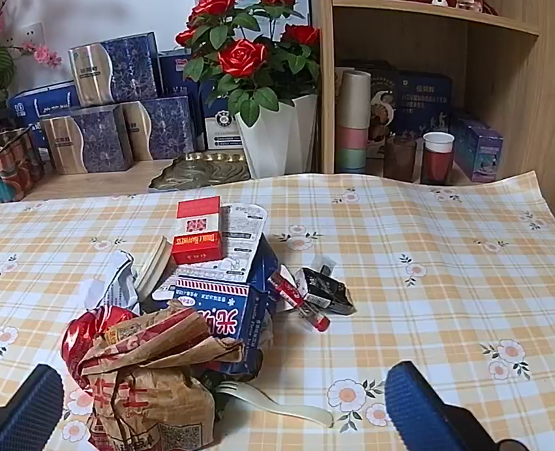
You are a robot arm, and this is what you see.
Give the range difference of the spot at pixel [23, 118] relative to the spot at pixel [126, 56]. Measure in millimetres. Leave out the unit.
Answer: 146
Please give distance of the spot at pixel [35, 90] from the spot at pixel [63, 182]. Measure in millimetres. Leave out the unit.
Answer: 347
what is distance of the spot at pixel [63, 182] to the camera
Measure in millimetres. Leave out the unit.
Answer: 916
